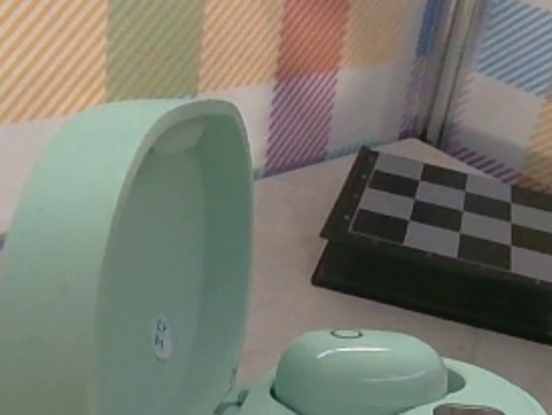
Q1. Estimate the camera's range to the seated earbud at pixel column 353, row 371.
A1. 8.9 centimetres

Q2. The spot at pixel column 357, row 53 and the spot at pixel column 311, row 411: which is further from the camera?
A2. the spot at pixel column 357, row 53

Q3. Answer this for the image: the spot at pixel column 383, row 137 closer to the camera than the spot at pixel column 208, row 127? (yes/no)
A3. no

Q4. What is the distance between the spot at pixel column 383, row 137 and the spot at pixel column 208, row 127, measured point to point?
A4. 81.0 centimetres

